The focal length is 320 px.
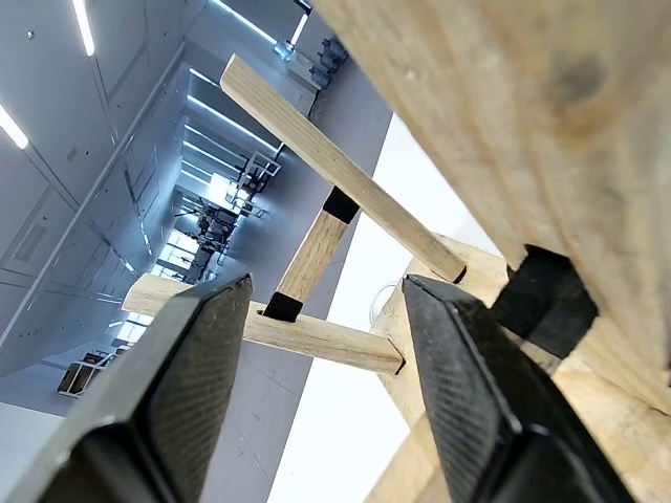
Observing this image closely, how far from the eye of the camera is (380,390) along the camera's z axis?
278 mm

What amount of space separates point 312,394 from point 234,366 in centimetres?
30.6

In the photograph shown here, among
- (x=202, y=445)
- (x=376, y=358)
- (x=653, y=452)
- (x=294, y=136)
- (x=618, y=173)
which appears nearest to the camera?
(x=618, y=173)

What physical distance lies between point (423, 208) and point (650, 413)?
9.46 inches

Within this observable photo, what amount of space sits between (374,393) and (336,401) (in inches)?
2.42

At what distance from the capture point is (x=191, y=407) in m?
0.063

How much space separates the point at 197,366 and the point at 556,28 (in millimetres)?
76

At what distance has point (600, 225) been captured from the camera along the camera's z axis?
5.3 cm

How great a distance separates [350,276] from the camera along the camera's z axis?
403 millimetres

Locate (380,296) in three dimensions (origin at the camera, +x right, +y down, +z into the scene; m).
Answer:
(0.047, 0.030, 0.334)

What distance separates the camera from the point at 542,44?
35 millimetres

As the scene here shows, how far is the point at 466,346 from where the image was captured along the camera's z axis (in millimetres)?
62

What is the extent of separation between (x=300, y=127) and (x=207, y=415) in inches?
6.43

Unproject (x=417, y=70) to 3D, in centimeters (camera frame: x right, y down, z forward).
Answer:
(1.4, -3.4, 5.5)

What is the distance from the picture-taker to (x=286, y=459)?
14.15 inches

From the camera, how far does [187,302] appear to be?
7.1 centimetres

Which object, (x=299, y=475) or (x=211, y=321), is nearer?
(x=211, y=321)

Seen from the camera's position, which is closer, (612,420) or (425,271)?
(612,420)

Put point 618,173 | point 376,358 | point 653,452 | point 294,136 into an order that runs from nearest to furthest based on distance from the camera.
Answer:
point 618,173 → point 653,452 → point 294,136 → point 376,358

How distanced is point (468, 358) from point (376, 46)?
2.39 inches

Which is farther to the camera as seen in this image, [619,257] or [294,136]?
[294,136]

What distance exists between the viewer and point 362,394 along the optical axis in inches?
11.67

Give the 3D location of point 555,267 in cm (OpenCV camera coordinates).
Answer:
(4.9, 0.0, 7.1)
